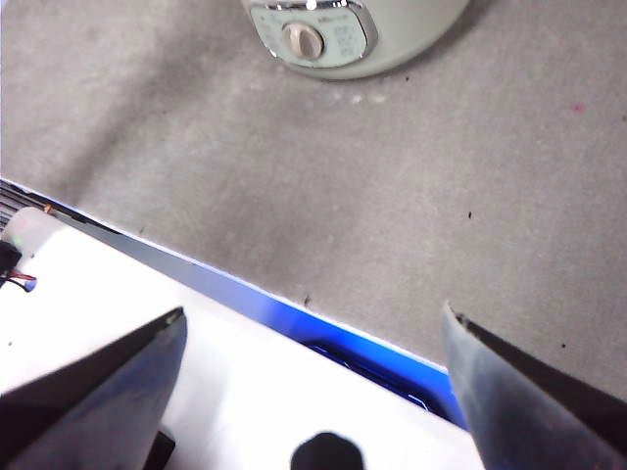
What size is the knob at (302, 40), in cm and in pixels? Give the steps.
Real span ≈ 3.9 cm
Edge pixels: (282, 36), (323, 45)
Apparent span = √((323 − 282)² + (45 − 36)²) = 42 px
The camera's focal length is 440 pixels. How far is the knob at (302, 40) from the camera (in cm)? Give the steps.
Depth = focal length × real span ÷ apparent span = 440 × 3.9 ÷ 42 = 40.9 cm
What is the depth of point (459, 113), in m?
0.417
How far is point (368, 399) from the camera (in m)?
0.352
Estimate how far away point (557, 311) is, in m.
0.332
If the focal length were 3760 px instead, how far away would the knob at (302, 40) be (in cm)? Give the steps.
Depth = focal length × real span ÷ apparent span = 3760 × 3.9 ÷ 42 = 349.1 cm
